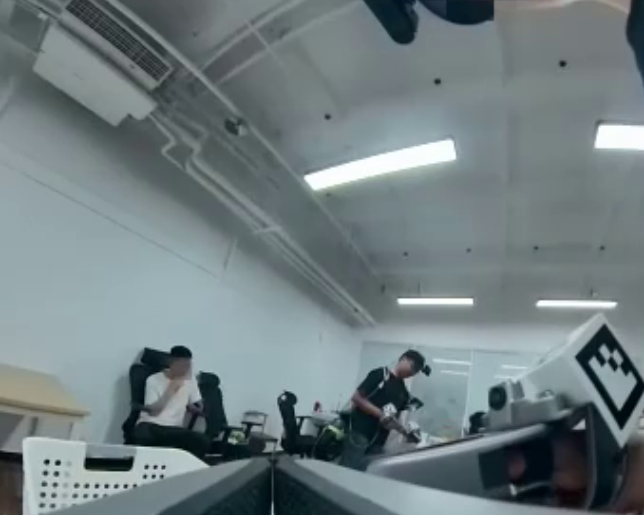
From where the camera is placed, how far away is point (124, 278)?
2.137 m

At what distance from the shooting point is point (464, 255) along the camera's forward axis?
4.823 m

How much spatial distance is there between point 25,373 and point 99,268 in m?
1.033

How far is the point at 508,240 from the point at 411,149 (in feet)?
9.952

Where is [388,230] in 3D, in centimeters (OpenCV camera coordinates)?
(103.9, -42.6, 462.5)

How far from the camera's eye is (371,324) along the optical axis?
19.030 feet

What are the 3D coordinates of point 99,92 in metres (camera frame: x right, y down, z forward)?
(-1.572, -1.356, 1.702)

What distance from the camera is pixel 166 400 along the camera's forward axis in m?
1.855

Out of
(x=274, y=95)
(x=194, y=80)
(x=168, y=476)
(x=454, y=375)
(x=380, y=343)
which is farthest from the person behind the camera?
(x=380, y=343)

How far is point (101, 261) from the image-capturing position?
1.976 meters

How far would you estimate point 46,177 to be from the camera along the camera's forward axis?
1.637m

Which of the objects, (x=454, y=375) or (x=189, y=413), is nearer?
(x=189, y=413)

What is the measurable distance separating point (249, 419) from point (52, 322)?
8.374 feet

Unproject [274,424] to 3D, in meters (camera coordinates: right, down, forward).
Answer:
(-0.622, 2.392, 3.620)

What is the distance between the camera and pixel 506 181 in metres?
3.208

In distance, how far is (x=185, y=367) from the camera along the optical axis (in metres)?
2.035

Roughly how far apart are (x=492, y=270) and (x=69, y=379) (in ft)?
20.110

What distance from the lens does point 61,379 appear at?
1.504m

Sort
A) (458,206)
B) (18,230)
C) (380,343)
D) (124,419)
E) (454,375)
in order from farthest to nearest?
1. (380,343)
2. (454,375)
3. (458,206)
4. (124,419)
5. (18,230)

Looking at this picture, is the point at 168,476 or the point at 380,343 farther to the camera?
the point at 380,343

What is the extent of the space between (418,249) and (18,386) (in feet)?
17.231

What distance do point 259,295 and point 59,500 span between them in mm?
3527
